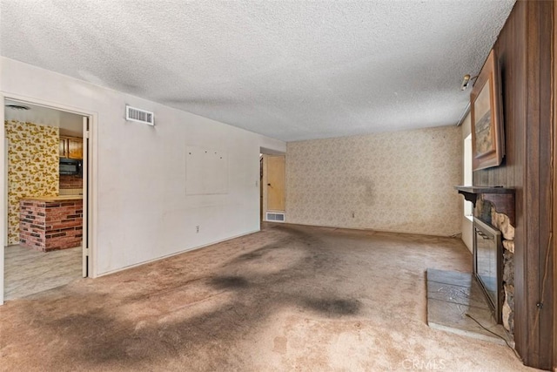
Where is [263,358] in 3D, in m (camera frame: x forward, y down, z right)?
(1.65, 1.14, -0.10)

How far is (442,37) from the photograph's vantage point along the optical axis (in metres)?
2.13

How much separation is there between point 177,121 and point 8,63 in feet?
6.58

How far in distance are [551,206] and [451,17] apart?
1.48m

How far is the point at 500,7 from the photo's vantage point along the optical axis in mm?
1780

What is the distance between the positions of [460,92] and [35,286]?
5881 millimetres

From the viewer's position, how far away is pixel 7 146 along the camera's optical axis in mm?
4672

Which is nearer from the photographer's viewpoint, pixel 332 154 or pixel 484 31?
pixel 484 31

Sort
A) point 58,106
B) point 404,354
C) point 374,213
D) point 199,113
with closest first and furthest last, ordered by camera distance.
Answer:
point 404,354 < point 58,106 < point 199,113 < point 374,213

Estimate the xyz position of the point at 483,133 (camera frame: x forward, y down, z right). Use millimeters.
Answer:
(2395, -502, 1971)

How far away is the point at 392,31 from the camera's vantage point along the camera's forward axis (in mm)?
2043

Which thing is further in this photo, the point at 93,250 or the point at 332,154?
the point at 332,154

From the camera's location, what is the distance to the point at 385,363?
5.27ft

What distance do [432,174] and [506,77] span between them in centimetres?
412

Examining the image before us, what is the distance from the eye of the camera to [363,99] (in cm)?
375

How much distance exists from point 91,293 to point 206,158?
273 centimetres

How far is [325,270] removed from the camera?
131 inches

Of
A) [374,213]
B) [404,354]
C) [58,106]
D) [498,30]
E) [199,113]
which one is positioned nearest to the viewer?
[404,354]

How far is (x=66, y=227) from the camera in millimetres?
4574

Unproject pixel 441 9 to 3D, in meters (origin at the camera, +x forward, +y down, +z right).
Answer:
(1.78, -1.26, 1.16)

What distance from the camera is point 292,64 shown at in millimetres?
2602

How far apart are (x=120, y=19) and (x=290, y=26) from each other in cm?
128
